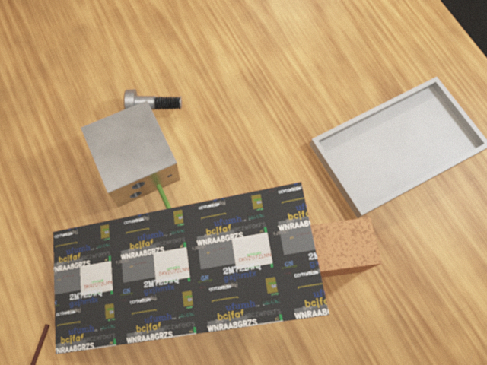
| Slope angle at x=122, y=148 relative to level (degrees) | 0 |
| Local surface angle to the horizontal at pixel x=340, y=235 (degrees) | 0 |
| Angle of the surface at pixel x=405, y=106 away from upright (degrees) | 90 |
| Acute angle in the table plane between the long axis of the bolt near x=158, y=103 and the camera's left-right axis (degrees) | 2 |
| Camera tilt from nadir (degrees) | 20 |
